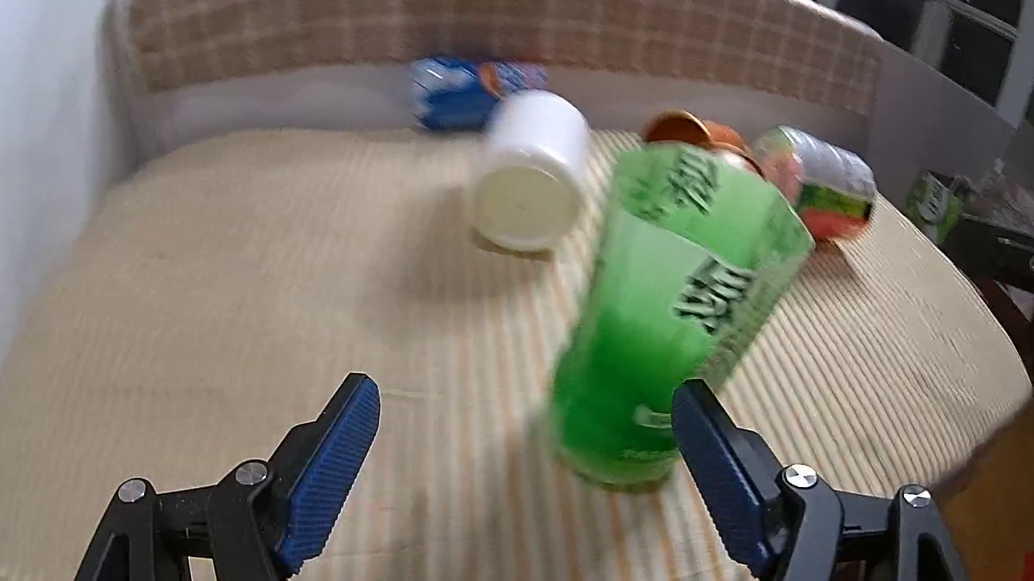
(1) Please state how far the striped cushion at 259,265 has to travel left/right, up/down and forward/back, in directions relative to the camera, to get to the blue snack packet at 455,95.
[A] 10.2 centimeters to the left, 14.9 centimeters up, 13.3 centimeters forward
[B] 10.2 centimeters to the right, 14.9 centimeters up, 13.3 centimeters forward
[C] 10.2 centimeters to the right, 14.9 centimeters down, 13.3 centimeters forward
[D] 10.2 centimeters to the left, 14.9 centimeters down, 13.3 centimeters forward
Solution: [B] 10.2 centimeters to the right, 14.9 centimeters up, 13.3 centimeters forward
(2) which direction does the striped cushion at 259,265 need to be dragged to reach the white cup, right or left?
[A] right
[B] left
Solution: [A] right
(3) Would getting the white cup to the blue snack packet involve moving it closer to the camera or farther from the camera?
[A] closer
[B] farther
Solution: [B] farther
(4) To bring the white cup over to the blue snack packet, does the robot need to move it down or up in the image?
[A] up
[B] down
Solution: [A] up
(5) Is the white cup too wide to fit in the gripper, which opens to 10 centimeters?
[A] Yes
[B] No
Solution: [B] No
